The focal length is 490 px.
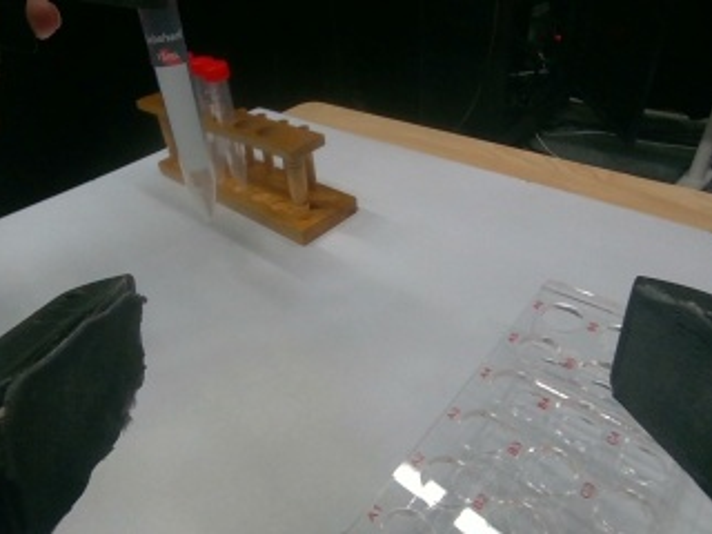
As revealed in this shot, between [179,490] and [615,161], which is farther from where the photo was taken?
[615,161]

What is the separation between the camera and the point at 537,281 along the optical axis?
0.344m

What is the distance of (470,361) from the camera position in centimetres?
29.2

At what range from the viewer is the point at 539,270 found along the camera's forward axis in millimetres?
352

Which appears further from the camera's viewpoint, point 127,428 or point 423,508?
point 127,428

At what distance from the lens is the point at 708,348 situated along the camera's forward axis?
0.245ft

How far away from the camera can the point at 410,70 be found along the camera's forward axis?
1560mm

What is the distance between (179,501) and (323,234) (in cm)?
23.6

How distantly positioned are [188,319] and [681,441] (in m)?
0.311

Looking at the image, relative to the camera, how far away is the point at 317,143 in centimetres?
36.3

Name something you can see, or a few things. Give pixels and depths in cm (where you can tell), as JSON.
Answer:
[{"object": "wooden rack", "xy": [272, 185], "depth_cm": 46.0}, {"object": "clear plastic well tray", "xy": [523, 446]}]

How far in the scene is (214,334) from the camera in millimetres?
325

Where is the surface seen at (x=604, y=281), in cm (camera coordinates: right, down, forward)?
(16.8, 1.0, 33.7)

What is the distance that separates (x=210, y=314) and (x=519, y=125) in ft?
5.562

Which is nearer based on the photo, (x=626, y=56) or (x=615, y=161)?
(x=626, y=56)

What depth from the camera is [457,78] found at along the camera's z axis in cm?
152.3

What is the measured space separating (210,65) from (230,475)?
0.314m

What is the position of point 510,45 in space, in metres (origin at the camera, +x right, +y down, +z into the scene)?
(0.462, -0.664, 1.473)
